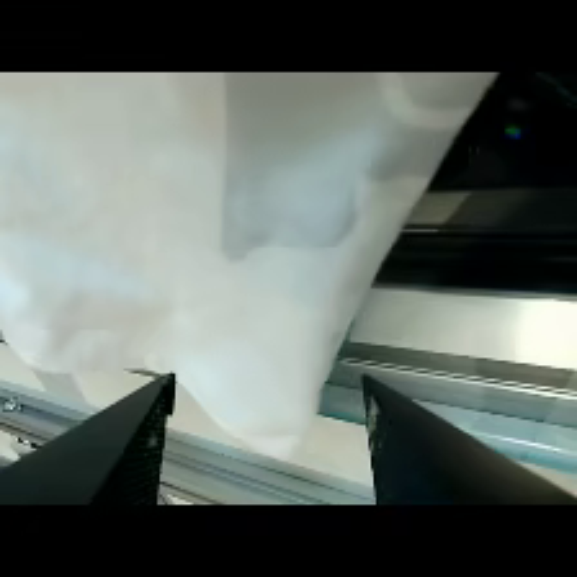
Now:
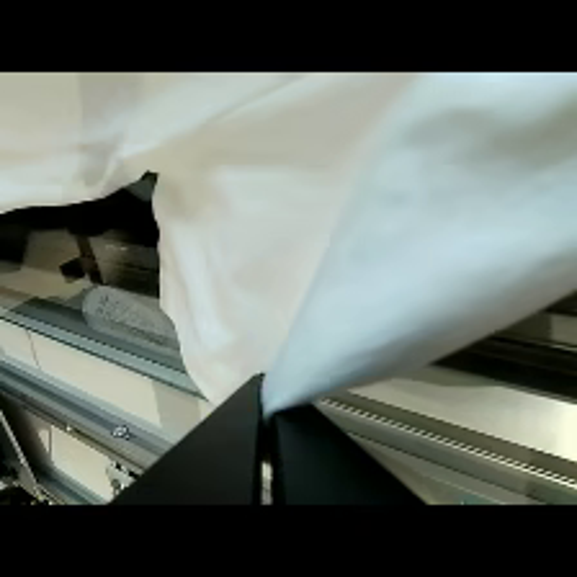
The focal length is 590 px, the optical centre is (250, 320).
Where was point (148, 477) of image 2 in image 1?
on the gripper
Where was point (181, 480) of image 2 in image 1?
on the gripper
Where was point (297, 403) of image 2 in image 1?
on the gripper
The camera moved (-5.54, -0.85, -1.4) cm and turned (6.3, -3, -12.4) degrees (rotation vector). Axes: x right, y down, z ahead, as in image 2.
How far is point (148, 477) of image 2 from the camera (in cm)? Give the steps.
In image 1: it moves with the camera, so can't triangulate
Estimated depth: about 10.5 cm
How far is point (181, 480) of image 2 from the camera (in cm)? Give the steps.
In image 1: it moves with the camera, so can't triangulate
Estimated depth: about 10.4 cm
